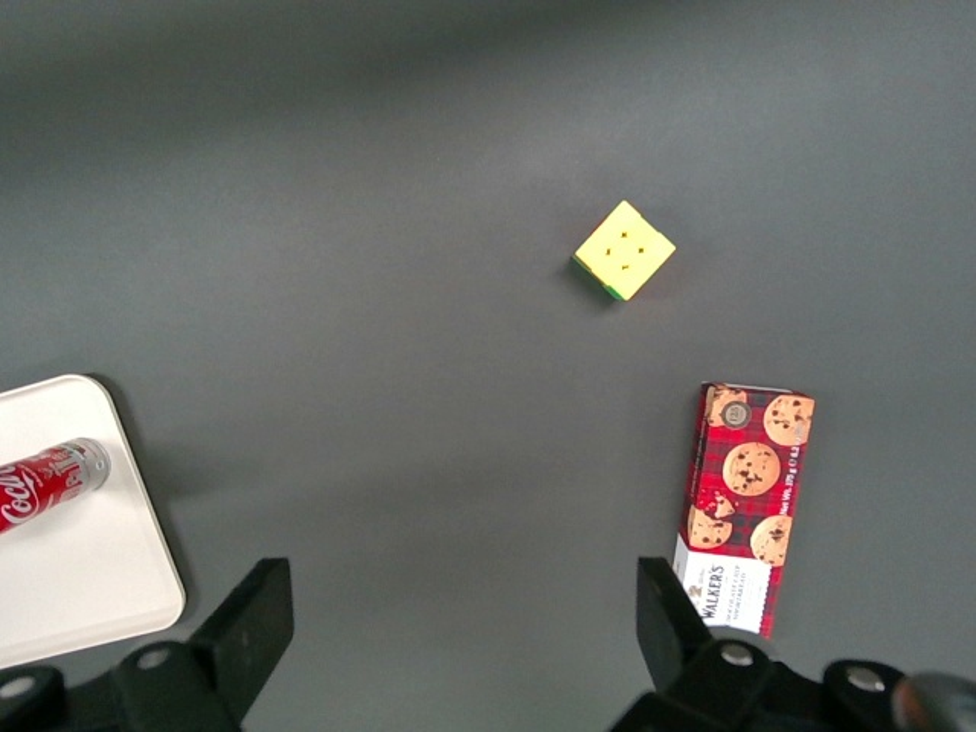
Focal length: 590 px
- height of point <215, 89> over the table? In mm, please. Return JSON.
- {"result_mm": 0}
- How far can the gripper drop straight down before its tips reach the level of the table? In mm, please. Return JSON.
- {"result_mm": 386}
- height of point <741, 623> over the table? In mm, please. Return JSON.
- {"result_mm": 40}
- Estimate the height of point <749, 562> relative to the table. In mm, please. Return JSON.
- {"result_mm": 40}
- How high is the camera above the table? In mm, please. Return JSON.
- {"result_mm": 531}
